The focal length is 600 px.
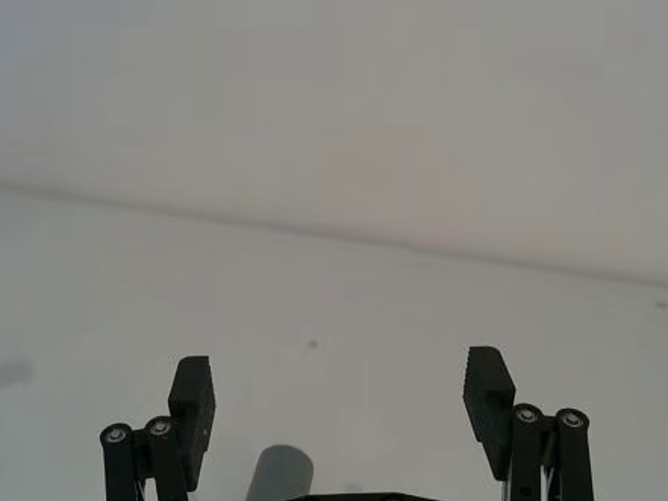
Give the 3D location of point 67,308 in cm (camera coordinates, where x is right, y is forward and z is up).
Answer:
(-20.3, 44.4, -4.4)

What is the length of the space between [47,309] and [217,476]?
0.216 m

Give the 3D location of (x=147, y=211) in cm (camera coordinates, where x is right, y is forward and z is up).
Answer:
(-18.3, 58.3, 3.8)

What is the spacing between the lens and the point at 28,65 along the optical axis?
0.546 m

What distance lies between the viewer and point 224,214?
586 mm

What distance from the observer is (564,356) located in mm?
435

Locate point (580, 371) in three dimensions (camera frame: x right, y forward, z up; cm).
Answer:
(17.6, 42.3, -8.7)

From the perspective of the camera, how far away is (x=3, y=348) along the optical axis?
401mm

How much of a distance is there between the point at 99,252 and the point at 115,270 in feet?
0.114

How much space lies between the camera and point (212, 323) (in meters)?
0.435

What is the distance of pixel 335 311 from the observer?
454 mm

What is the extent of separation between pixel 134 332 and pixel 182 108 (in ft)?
0.726

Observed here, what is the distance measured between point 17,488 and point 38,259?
248 mm

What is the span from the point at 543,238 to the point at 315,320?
23.3 centimetres

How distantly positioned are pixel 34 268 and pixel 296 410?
27.2 centimetres

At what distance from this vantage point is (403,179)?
532 millimetres

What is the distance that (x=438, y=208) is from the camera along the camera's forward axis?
534 millimetres

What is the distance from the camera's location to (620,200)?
51.6 cm
